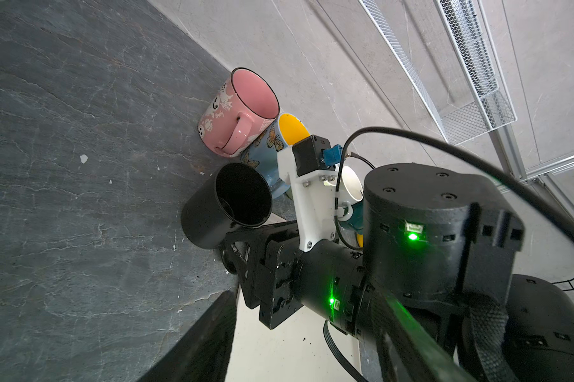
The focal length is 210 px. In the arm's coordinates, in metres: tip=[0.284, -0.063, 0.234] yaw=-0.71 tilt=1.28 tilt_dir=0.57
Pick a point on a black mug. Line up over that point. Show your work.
Black mug: at (213, 218)
Where the gripper would land: (150, 346)
Error right in the picture ~ -0.001 m
Error up in the picture ~ 0.105 m
Picture right, in the arm's axes = (cos(yaw), sin(yaw)) = (cos(-0.71), sin(-0.71)) = (0.758, -0.652)
Picture up, in the arm's axes = (-sin(yaw), cos(yaw)) = (0.652, 0.758)
Move = error right * picture right + error up * picture up = -0.001 * (0.758, -0.652) + 0.105 * (0.652, 0.758) = (0.068, 0.080) m
Target = tip + move = (0.284, -0.063) + (0.068, 0.080) = (0.352, 0.017) m
Length of the move = sqrt(0.068**2 + 0.080**2) = 0.105 m
Lined up already (within 0.02 m)? 0.105 >= 0.02, so no
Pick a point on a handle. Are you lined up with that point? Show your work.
Handle: at (236, 141)
Where the gripper would land: (150, 346)
Error right in the picture ~ 0.000 m
Error up in the picture ~ 0.225 m
Picture right, in the arm's axes = (cos(yaw), sin(yaw)) = (cos(-0.71), sin(-0.71)) = (0.758, -0.652)
Picture up, in the arm's axes = (-sin(yaw), cos(yaw)) = (0.652, 0.758)
Move = error right * picture right + error up * picture up = 0.000 * (0.758, -0.652) + 0.225 * (0.652, 0.758) = (0.147, 0.171) m
Target = tip + move = (0.284, -0.063) + (0.147, 0.171) = (0.431, 0.108) m
Length of the move = sqrt(0.147**2 + 0.171**2) = 0.225 m
Lined up (within 0.02 m)? 0.225 >= 0.02, so no
